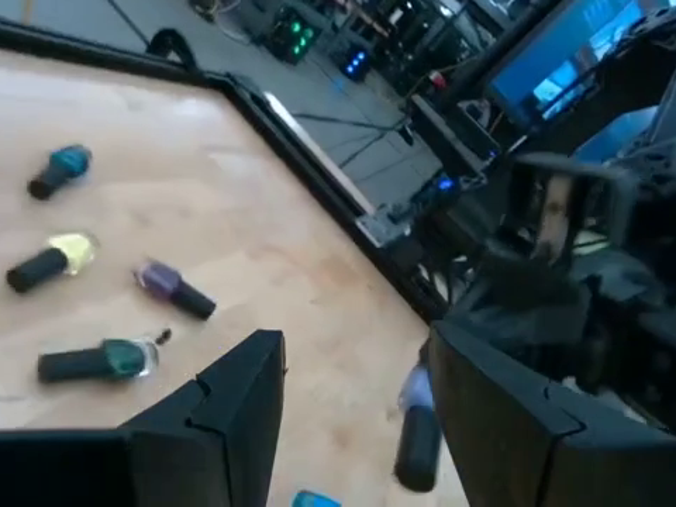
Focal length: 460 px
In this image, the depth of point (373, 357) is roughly 472 millimetres.
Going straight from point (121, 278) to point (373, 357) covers 264 millimetres.
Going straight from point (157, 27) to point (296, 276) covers 3275 millimetres.
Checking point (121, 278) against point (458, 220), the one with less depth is point (121, 278).
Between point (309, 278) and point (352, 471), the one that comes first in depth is point (352, 471).
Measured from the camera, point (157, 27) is 3072 millimetres away.
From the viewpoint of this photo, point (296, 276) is 471 millimetres away.
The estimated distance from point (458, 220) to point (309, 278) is 221 millimetres.
